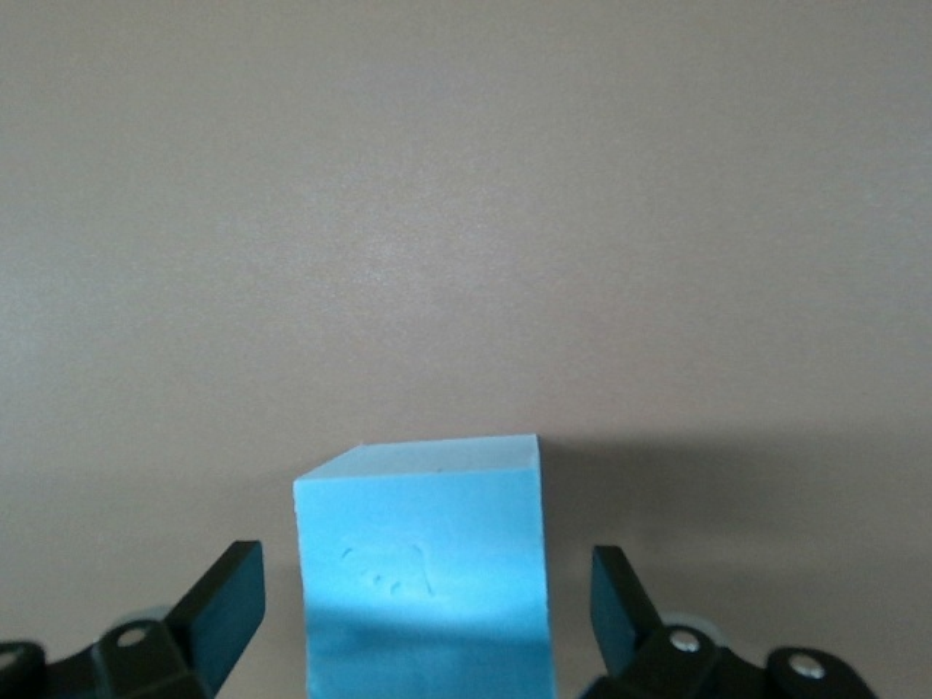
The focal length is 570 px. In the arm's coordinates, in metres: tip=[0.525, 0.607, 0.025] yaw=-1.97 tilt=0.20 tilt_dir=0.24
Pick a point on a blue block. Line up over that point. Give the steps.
Blue block: pixel (425, 575)
Spot straight below the gripper: (432, 556)
Offset right in the image ≈ 0.003 m
Offset up in the image ≈ 0.003 m
Image right, in the arm's axes = (cos(yaw), sin(yaw)) = (cos(-1.97), sin(-1.97)) = (-0.389, -0.921)
Image up, in the arm's axes = (-sin(yaw), cos(yaw)) = (0.921, -0.389)
Move = offset right × image right + offset up × image up = 0.003 × (-0.389, -0.921) + 0.003 × (0.921, -0.389) = (0.002, -0.004) m
New position = tip + move = (0.525, 0.607) + (0.002, -0.004) = (0.527, 0.603) m
Length of the move = √(0.002² + (-0.004)²) = 0.004 m
Lined up to begin with (within 0.02 m)? 0.004 < 0.02, so yes
